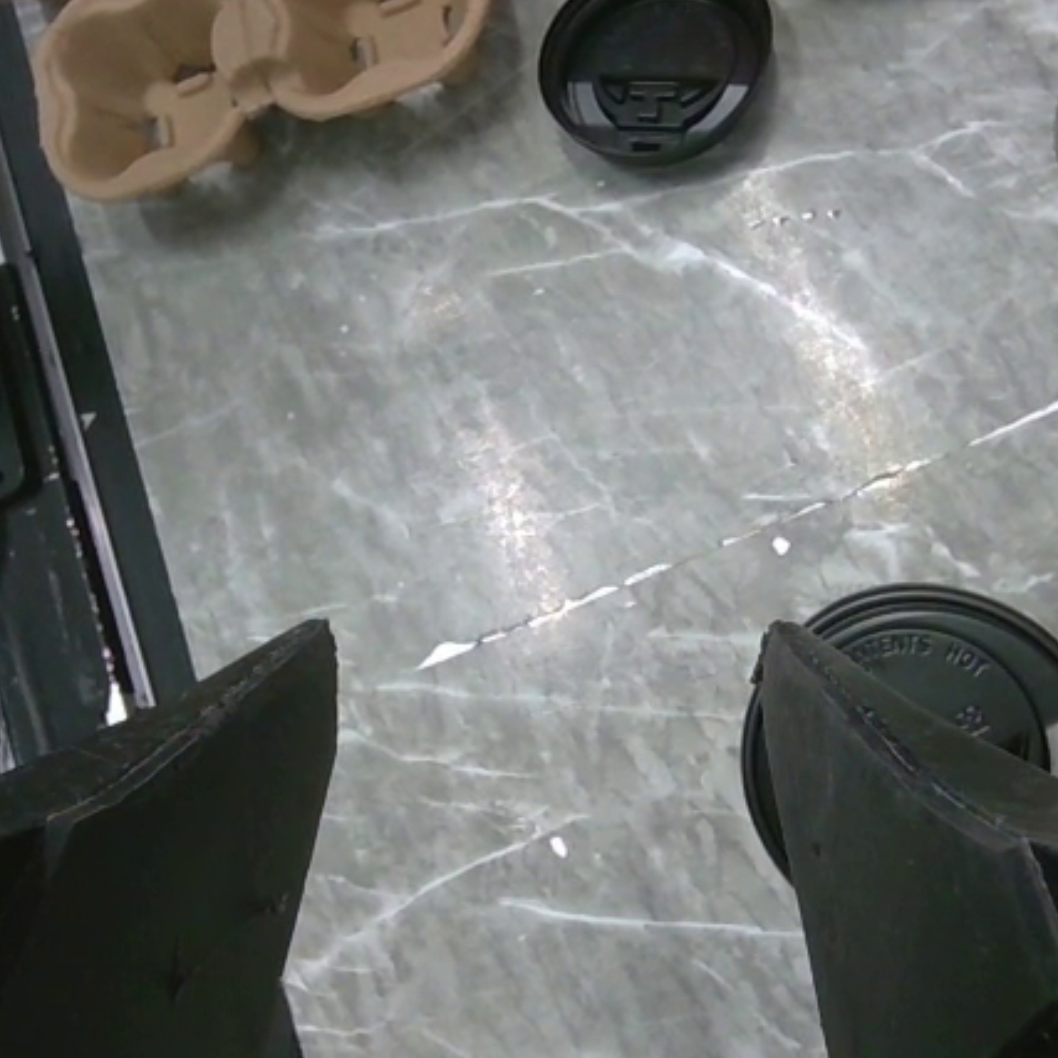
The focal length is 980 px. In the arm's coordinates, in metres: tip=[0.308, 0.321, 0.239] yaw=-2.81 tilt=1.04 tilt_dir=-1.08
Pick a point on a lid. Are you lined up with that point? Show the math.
Lid: at (655, 50)
Going straight down, the gripper lands at: (739, 653)
Error right in the picture ≈ -0.026 m
Error up in the picture ≈ 0.240 m
Picture right, in the arm's axes = (cos(yaw), sin(yaw)) = (cos(-2.81), sin(-2.81)) = (-0.946, -0.326)
Picture up, in the arm's axes = (-sin(yaw), cos(yaw)) = (0.326, -0.946)
Move = error right × picture right + error up × picture up = -0.026 × (-0.946, -0.326) + 0.240 × (0.326, -0.946) = (0.103, -0.219) m
Target = tip + move = (0.308, 0.321) + (0.103, -0.219) = (0.411, 0.102) m
Length of the move = √(0.103² + (-0.219)²) = 0.242 m
Lined up (within 0.02 m)? 0.242 ≥ 0.02, so no
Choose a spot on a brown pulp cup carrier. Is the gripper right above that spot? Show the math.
Brown pulp cup carrier: at (325, 26)
Going straight down, the gripper lands at: (739, 653)
Error right in the picture ≈ -0.169 m
Error up in the picture ≈ 0.271 m
Picture right, in the arm's axes = (cos(yaw), sin(yaw)) = (cos(-2.81), sin(-2.81)) = (-0.946, -0.326)
Picture up, in the arm's axes = (-sin(yaw), cos(yaw)) = (0.326, -0.946)
Move = error right × picture right + error up × picture up = -0.169 × (-0.946, -0.326) + 0.271 × (0.326, -0.946) = (0.248, -0.201) m
Target = tip + move = (0.308, 0.321) + (0.248, -0.201) = (0.556, 0.120) m
Length of the move = √(0.248² + (-0.201)²) = 0.319 m
Lined up (within 0.02 m)? 0.319 ≥ 0.02, so no
